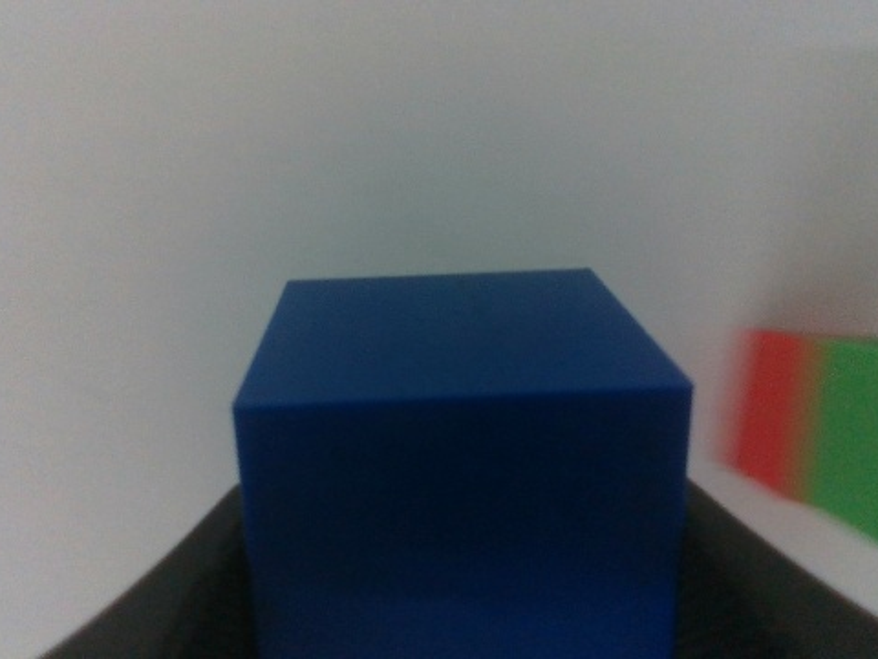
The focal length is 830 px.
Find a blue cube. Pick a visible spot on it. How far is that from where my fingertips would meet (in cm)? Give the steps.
Where the fingertips would meet: at (460, 545), depth ≈ 11.9 cm
Blue cube: at (463, 401), depth ≈ 10.1 cm
Ahead = object depth - fingertip depth = 10.1 - 11.9 = -1.8 cm
Right of the fingertips ≈ 0.0 cm
Down from the fingertips ≈ -2.2 cm
Straight-line distance = √(ahead² + right² + down²) = √((-1.8)² + 0.0² + (-2.2)²) = 2.8 cm
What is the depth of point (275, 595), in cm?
10.3
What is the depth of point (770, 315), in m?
0.292
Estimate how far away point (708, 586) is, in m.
0.095
